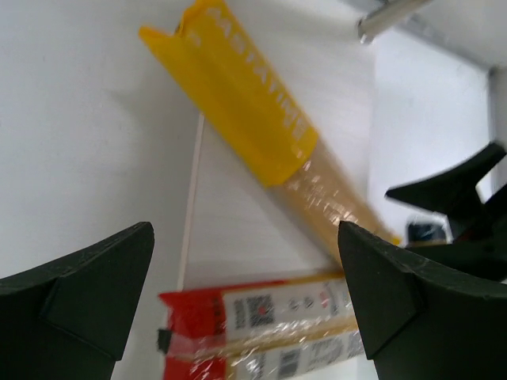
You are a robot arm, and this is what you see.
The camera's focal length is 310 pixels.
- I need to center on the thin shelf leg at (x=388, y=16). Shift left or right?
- right
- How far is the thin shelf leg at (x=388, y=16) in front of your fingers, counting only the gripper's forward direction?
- 27 centimetres
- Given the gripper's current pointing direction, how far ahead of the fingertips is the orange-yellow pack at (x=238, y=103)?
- 13 centimetres
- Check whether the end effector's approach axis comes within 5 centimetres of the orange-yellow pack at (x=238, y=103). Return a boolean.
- true
